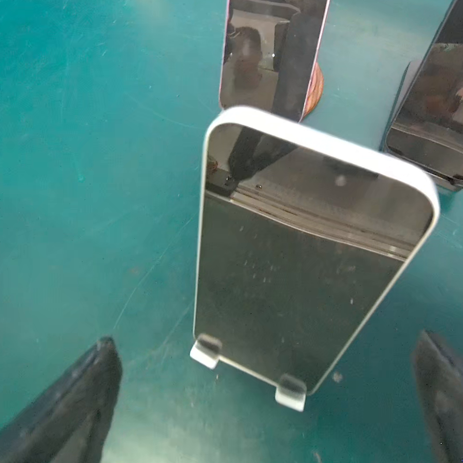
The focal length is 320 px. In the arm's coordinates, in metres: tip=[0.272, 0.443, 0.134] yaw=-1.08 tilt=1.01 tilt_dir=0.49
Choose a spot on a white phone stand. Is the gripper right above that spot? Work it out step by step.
White phone stand: at (290, 392)
Spot straight below the gripper: (256, 376)
Gap right in the image ≈ 0.019 m
Gap up in the image ≈ -0.008 m
Image right, in the arm's axes = (cos(yaw), sin(yaw)) = (cos(-1.08), sin(-1.08)) = (0.471, -0.882)
Image up, in the arm's axes = (-sin(yaw), cos(yaw)) = (0.882, 0.471)
Move = gap right * image right + gap up * image up = 0.019 * (0.471, -0.882) + (-0.008) * (0.882, 0.471) = (0.002, -0.021) m
Target = tip + move = (0.272, 0.443) + (0.002, -0.021) = (0.274, 0.422) m
Length of the move = sqrt(0.002^2 + (-0.021)^2) = 0.021 m
Lined up (within 0.02 m)? 0.021 >= 0.02, so no
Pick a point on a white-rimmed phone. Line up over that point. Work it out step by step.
White-rimmed phone: at (305, 254)
Spot straight below the gripper: (256, 376)
Gap right in the image ≈ 0.019 m
Gap up in the image ≈ 0.038 m
Image right, in the arm's axes = (cos(yaw), sin(yaw)) = (cos(-1.08), sin(-1.08)) = (0.471, -0.882)
Image up, in the arm's axes = (-sin(yaw), cos(yaw)) = (0.882, 0.471)
Move = gap right * image right + gap up * image up = 0.019 * (0.471, -0.882) + 0.038 * (0.882, 0.471) = (0.042, 0.001) m
Target = tip + move = (0.272, 0.443) + (0.042, 0.001) = (0.314, 0.444) m
Length of the move = sqrt(0.042^2 + 0.001^2) = 0.042 m
Lined up before the move (within 0.02 m)? 0.042 >= 0.02, so no
